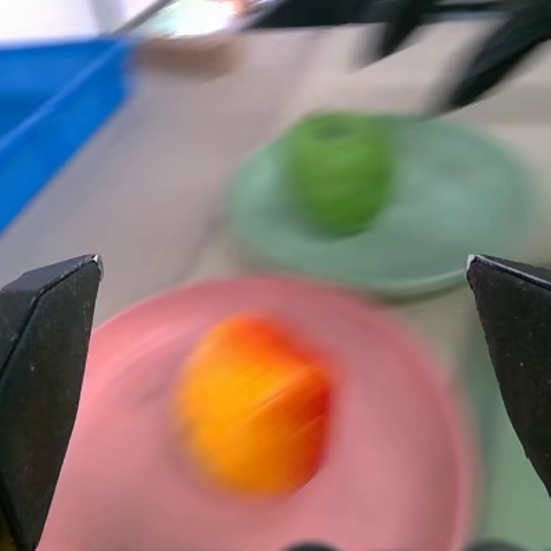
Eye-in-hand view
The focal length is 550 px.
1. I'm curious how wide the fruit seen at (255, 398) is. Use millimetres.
Approximately 63mm
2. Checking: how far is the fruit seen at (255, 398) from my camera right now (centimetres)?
Approximately 20.1cm
